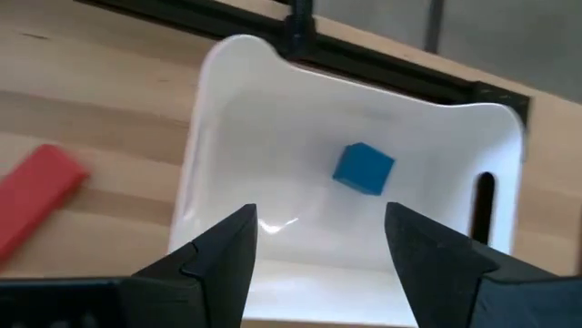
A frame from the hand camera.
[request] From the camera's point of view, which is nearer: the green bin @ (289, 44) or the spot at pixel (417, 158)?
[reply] I can't see the green bin here.
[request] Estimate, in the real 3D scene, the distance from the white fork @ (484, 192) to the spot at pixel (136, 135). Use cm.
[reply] I can't spot any white fork.
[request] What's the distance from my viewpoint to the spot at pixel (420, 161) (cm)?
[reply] 25.7 cm
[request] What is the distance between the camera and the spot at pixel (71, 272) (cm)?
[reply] 20.0 cm
